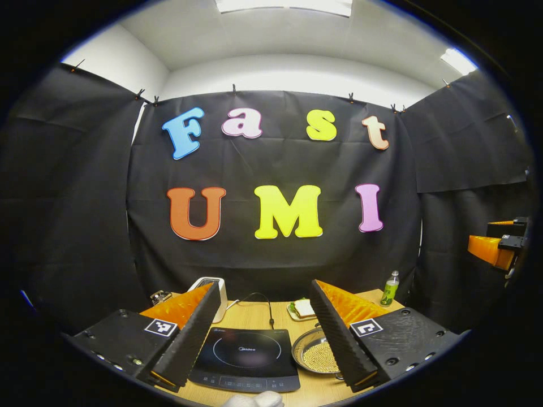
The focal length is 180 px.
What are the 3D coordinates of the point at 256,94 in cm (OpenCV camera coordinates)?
(-8.9, -75.0, 91.1)

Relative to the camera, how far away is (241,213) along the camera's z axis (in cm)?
84.5

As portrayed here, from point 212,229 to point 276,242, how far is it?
12.29 inches

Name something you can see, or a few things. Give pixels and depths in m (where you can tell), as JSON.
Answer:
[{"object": "shallow metal pot", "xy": [318, 355]}, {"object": "sandwich plate", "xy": [302, 308], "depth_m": 0.614}, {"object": "black induction cooktop", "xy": [246, 358]}]

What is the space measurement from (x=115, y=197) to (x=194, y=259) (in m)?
0.54

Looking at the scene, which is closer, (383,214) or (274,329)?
(274,329)

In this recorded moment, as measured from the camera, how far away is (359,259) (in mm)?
844

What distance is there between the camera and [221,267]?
80.2cm

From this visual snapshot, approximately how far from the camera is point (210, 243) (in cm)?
80.9

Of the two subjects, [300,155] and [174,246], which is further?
[300,155]

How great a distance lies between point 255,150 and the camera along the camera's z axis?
879 mm

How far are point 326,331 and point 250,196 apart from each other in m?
0.80

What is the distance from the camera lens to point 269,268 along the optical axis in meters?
0.82

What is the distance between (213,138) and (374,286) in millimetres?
1277

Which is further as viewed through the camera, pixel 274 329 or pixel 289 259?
pixel 289 259

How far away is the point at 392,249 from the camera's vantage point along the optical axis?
0.81 m

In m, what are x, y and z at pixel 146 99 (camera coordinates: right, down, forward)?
(-0.818, -0.781, 0.783)

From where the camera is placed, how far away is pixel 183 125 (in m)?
0.85
